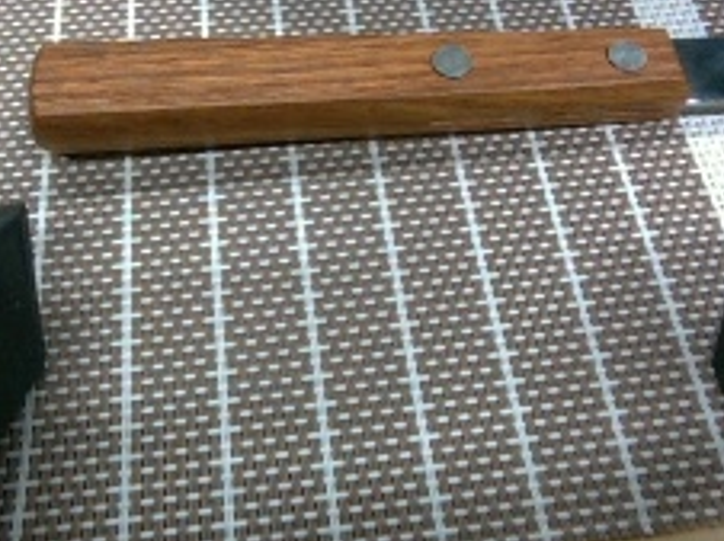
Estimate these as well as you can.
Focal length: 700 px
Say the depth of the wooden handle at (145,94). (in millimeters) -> ~101 mm
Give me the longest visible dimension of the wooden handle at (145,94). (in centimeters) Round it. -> ~10 cm
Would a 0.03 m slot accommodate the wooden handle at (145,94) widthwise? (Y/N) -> Y
